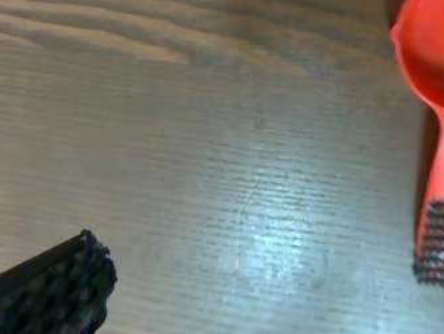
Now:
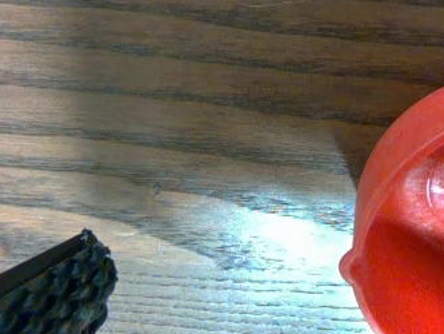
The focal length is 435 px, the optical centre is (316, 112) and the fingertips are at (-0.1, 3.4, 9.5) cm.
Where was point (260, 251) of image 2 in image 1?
[339, 68]
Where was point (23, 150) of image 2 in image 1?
out of view
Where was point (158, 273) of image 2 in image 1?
[278, 79]
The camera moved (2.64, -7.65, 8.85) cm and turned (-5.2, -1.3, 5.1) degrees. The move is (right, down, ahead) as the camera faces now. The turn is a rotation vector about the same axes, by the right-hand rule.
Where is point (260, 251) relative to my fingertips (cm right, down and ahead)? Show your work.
Match in image 1: (339, 68)
Lens distortion: small
With the camera's turn undone = (339, 68) rotated by (5.2, 1.3, -5.1) degrees = (343, 25)
Parallax in y = 25 - 251 = -226 px
Pixels from centre = 25 - 112 = -87 px
Depth = (focal length · move down - pixels from centre · move ahead) / parallax = (435 · (-7.65) - (-87) · 8.85) / (-226) = (-3327.75 - (-769.95)) / (-226) = -2557.8 / (-226) = 11.3 cm
Right of the camera = (x - centre x) · depth / focal length = (260 - 316) · 11.3 / 435 = -1.5 cm
Down from the camera = (y - centre y) · depth / focal length = (251 - 112) · 11.3 / 435 = 3.6 cm
Offset = (right, down, depth) - fingertips = (-1.5, 3.6, 11.3) - (-0.1, 3.4, 9.5) = (-1.4, 0.2, 1.8) cm
Between the fingers? maybe
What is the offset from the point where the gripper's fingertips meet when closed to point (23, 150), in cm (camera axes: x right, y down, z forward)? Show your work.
Match in image 1: out of view, so can't triangulate
Depth by eye ≈ 11.0 cm
Right of the camera = (x - centre x) · depth / focal length = (23 - 316) · 11.0 / 435 = -7.4 cm
Down from the camera = (y - centre y) · depth / focal length = (150 - 112) · 11.0 / 435 = 1.0 cm
Offset = (right, down, depth) - fingertips = (-7.4, 1.0, 11.0) - (-0.1, 3.4, 9.5) = (-7.3, -2.4, 1.5) cm
Between the fingers? no
